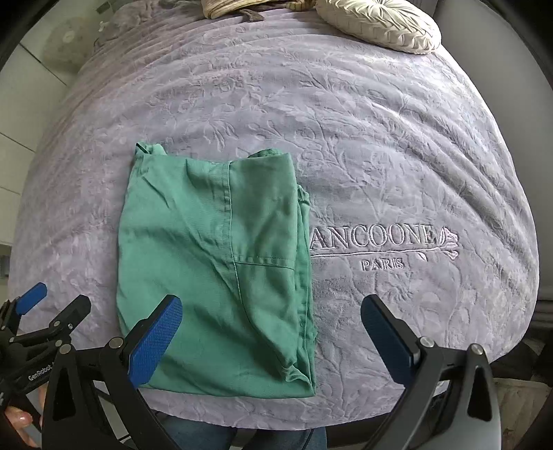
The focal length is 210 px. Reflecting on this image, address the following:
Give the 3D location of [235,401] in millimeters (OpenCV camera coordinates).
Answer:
(-51, 223, 221)

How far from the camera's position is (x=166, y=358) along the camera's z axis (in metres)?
0.210

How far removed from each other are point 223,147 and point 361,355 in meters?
0.348

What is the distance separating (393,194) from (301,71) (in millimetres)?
286

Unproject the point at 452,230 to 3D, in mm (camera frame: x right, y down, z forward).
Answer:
(269, -8, 238)

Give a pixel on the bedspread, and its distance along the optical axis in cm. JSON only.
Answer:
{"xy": [380, 155], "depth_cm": 27.0}

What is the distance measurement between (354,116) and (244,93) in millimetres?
196

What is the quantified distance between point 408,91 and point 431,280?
348mm

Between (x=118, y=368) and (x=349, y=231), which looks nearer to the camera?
(x=118, y=368)

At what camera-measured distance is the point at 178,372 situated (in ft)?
0.685

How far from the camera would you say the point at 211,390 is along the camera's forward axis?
0.204m

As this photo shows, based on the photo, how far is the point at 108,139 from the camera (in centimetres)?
37.7

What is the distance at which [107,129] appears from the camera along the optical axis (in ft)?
1.287

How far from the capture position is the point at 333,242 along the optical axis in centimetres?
25.9

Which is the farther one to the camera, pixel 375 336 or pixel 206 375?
pixel 206 375

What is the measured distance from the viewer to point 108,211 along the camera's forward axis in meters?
0.329

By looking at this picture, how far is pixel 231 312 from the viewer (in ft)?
0.720

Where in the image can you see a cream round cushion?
(380,24)
